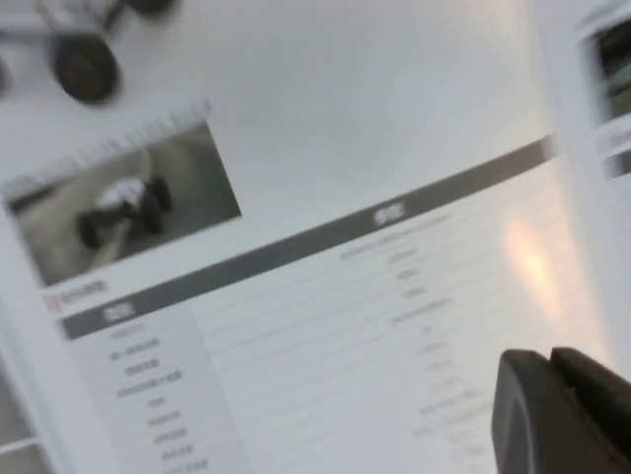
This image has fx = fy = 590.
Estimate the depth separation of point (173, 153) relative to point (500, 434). 11.3 cm.
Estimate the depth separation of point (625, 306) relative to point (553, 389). 15.5 cm.
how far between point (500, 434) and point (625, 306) 16.7 cm.
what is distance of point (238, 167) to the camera 22.3 cm.
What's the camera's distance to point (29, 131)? 22.7 cm.
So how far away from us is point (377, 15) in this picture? 21.8 cm.
